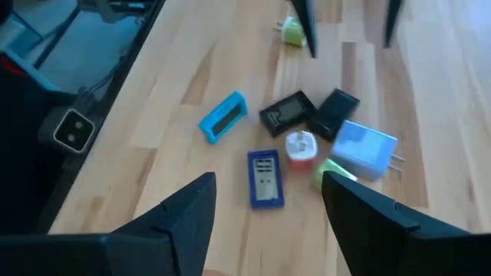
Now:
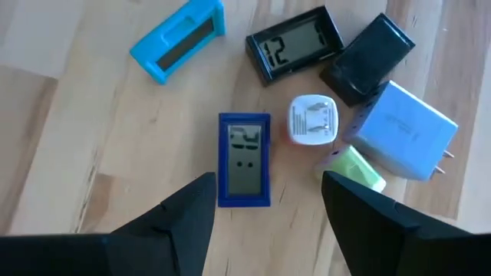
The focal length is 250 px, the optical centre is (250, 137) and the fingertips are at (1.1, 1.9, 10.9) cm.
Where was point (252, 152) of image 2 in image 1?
[269, 173]
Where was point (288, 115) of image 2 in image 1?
[285, 144]
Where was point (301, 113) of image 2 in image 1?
[292, 142]
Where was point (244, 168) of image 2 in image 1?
[265, 183]
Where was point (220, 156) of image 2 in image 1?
[249, 177]
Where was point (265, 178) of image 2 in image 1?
[279, 188]
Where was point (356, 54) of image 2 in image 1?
[323, 110]
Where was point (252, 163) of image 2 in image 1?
[269, 180]
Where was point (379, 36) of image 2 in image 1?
[336, 99]
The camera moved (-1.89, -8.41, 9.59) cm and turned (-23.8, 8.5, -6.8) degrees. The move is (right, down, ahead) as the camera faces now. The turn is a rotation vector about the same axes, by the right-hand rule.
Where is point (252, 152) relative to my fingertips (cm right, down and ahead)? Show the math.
Same point in image 1: (269, 173)
Lens distortion: small
Corrected for the turn = (269, 173) rotated by (23.8, -8.5, 6.8) degrees = (233, 67)
Shift in y = 67 − 152 = -85 px
Pixels from centre = 67 − 137 = -70 px
Depth = (focal length × move down − pixels from centre × move ahead) ÷ shift = (250 × (-8.41) − (-70) × 9.59) ÷ (-85) = (-2102.5 − (-671.3)) ÷ (-85) = -1431.2 ÷ (-85) = 16.8 cm
Right of the camera = (x − centre x) × depth ÷ focal length = (252 − 250) × 16.8 ÷ 250 = 0.1 cm
Down from the camera = (y − centre y) × depth ÷ focal length = (152 − 137) × 16.8 ÷ 250 = 1.0 cm
From the fingertips = (right, down, depth) − fingertips = (0.1, 1.0, 16.8) − (1.1, 1.9, 10.9) = (-1.0, -0.9, 5.9) cm
Between the fingers? no
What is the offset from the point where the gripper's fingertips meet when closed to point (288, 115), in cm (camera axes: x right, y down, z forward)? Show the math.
Same point in image 1: (285, 144)
Lens distortion: small
Corrected for the turn = (285, 144) rotated by (23.8, -8.5, 6.8) degrees = (254, 38)
Shift in y = 38 − 115 = -77 px
Pixels from centre = 38 − 137 = -99 px
Depth = (focal length × move down − pixels from centre × move ahead) ÷ shift = (250 × (-8.41) − (-99) × 9.59) ÷ (-77) = (-2102.5 − (-949.41)) ÷ (-77) = -1153.09 ÷ (-77) = 15.0 cm
Right of the camera = (x − centre x) × depth ÷ focal length = (288 − 250) × 15.0 ÷ 250 = 2.3 cm
Down from the camera = (y − centre y) × depth ÷ focal length = (115 − 137) × 15.0 ÷ 250 = -1.3 cm
From the fingertips = (right, down, depth) − fingertips = (2.3, -1.3, 15.0) − (1.1, 1.9, 10.9) = (1.2, -3.2, 4.1) cm
Between the fingers? no
